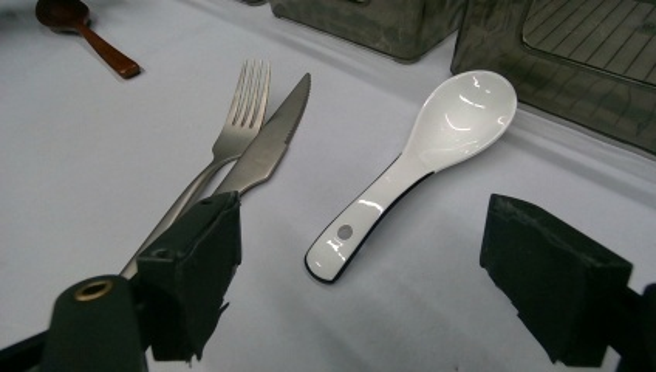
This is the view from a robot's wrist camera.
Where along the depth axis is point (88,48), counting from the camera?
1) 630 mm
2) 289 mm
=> 2
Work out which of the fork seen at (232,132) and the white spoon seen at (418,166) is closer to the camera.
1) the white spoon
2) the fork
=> 1
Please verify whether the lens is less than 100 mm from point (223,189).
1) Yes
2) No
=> 2
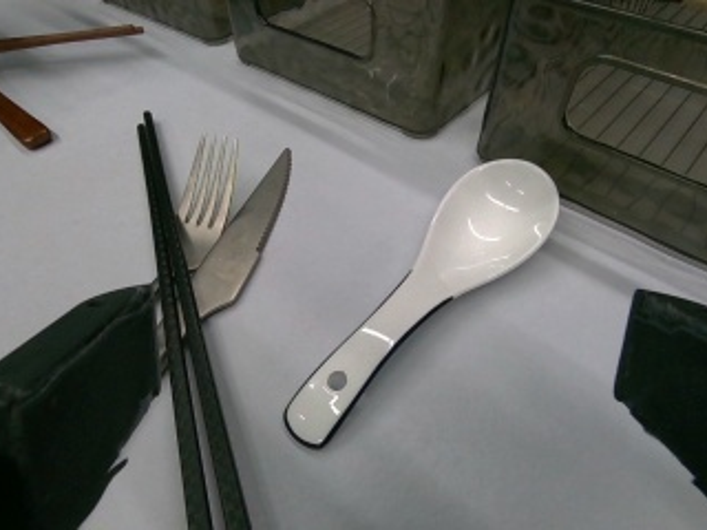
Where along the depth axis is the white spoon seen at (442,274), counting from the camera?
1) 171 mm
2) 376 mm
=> 1
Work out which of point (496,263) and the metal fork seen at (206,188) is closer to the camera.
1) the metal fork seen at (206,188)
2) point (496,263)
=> 2
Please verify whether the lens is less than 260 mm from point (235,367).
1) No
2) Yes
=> 2
